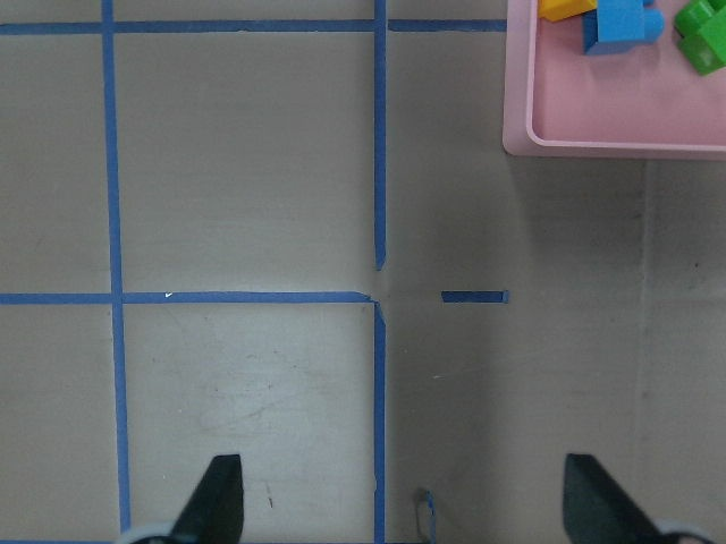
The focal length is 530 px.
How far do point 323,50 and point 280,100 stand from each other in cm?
5.8

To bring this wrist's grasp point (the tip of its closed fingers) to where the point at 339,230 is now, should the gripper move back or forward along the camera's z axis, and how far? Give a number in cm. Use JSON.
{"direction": "forward", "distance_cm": 31.5}

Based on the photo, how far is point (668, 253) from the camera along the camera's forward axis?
475 millimetres

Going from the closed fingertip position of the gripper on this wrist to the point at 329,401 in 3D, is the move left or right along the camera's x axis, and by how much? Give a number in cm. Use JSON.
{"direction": "left", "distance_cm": 4.6}

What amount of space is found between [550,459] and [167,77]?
493mm

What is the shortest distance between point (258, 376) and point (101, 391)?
0.15 meters

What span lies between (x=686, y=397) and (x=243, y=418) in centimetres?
41.2

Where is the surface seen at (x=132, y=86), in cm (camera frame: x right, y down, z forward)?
(-20.7, -16.7, 46.6)

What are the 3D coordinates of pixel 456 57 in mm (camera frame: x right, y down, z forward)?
(80, -191, 463)

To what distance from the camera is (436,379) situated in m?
0.49

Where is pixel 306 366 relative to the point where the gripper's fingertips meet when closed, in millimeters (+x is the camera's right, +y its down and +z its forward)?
(-67, 28, 325)

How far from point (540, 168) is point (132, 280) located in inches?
15.07

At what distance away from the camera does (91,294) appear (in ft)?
1.58

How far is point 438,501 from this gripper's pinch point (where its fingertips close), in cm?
37.3

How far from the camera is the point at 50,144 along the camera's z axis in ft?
1.54

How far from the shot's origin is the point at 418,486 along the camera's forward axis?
1.620ft

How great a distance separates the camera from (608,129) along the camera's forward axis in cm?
46.5

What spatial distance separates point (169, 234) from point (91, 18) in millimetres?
200

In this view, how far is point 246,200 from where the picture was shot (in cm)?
47.4

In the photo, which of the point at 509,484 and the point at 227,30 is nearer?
the point at 227,30

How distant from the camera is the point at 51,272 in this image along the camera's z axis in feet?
1.57

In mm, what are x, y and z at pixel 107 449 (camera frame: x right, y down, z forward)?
(-243, 165, 493)

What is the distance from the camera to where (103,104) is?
467 millimetres
